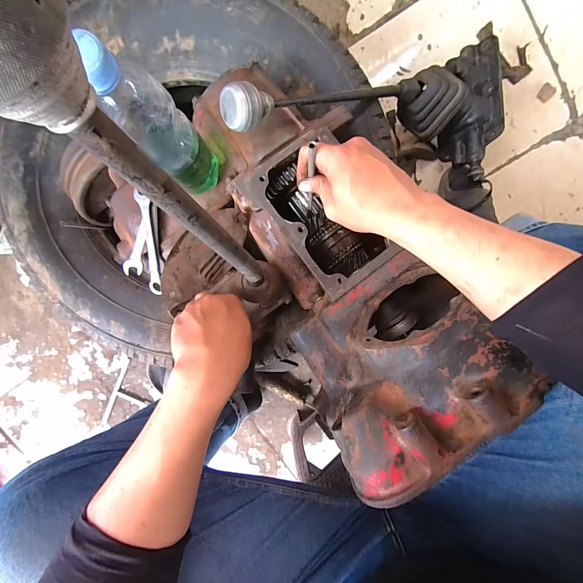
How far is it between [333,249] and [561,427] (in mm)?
322

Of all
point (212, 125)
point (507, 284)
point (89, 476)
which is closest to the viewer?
point (507, 284)

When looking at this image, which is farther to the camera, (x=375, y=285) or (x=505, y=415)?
(x=375, y=285)

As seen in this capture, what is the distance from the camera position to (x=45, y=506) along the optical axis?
27.7cm

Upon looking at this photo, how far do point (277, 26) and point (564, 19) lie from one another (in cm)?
64.3

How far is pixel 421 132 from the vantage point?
57.6 cm

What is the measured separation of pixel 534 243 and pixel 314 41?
43.7cm

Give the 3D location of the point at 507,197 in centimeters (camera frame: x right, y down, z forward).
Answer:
(50.4, -21.9, 70.1)

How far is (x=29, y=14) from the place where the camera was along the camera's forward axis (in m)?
0.066

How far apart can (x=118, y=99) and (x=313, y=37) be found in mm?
367

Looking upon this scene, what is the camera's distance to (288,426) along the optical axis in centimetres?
76.7

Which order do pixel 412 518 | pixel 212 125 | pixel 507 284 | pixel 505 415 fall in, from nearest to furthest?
pixel 507 284, pixel 505 415, pixel 412 518, pixel 212 125

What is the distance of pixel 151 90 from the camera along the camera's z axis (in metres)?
0.259

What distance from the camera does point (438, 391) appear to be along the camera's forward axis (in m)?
0.310

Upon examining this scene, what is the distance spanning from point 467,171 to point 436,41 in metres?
0.303

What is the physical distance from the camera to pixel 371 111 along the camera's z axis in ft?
1.613

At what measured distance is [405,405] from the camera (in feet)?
1.058

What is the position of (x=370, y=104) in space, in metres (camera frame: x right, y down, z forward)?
(0.129, -0.305, 0.492)

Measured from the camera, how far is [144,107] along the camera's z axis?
259 millimetres

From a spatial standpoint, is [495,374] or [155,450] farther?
[495,374]

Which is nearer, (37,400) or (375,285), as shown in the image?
(375,285)

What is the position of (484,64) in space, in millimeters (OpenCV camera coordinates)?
(358, -421, 558)

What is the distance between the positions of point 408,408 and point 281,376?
0.459 meters
